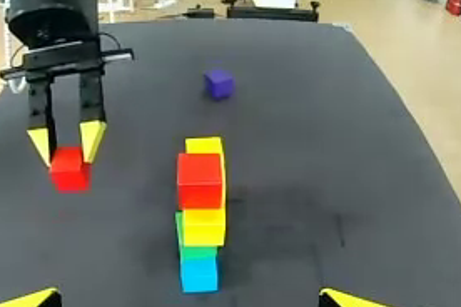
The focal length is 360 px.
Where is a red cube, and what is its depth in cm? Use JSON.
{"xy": [197, 167], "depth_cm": 24.3}
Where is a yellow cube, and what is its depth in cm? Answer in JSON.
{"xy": [201, 224], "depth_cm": 25.4}
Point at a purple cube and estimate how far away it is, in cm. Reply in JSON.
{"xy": [219, 82], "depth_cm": 48.4}
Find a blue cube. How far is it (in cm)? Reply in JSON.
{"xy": [197, 271], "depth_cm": 28.9}
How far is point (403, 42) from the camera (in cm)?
242.7
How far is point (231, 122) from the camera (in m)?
0.46
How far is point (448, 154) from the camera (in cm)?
153.4
